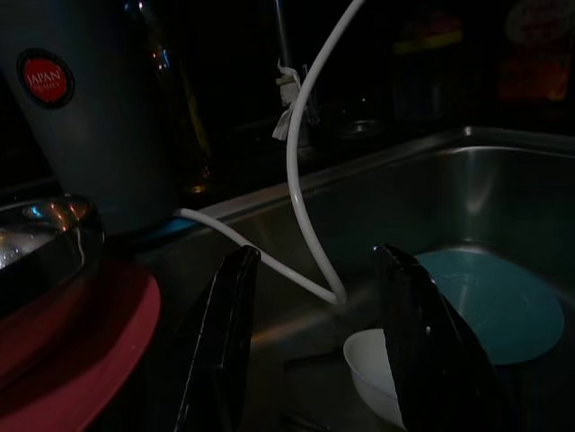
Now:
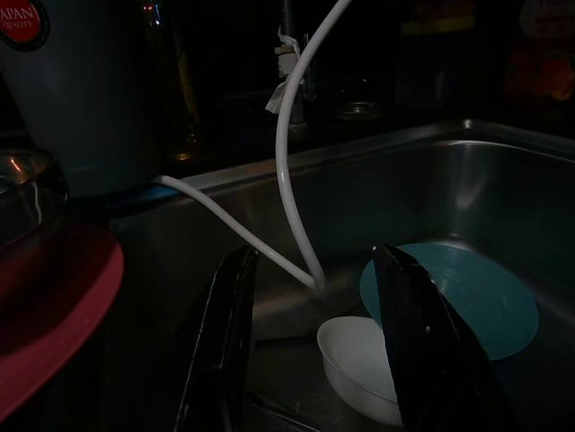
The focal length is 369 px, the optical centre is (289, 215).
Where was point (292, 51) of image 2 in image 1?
[292, 81]
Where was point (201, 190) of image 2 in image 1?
[218, 219]
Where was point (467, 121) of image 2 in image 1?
[467, 129]
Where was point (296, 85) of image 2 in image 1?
[301, 111]
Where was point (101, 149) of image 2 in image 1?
[124, 189]
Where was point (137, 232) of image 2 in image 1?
[161, 265]
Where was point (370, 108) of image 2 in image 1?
[372, 125]
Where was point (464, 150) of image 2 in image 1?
[467, 157]
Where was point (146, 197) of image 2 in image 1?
[168, 230]
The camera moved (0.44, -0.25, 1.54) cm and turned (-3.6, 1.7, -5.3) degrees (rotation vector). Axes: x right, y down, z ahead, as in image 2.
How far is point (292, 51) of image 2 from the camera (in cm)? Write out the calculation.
Match in image 1: (292, 81)
Lens distortion: small
With the camera's turn undone = (292, 81) rotated by (3.6, -1.7, 5.3) degrees = (295, 55)
Parallax in y = 55 − 51 = 4 px, too small to triangulate
Depth by eye ≈ 44.0 cm
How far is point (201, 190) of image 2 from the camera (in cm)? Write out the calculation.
Match in image 1: (218, 219)
Lens distortion: small
With the camera's turn undone = (218, 219) rotated by (3.6, -1.7, 5.3) degrees = (207, 189)
Parallax in x = 207 − 201 = 6 px, too small to triangulate
Depth by eye ≈ 41.2 cm
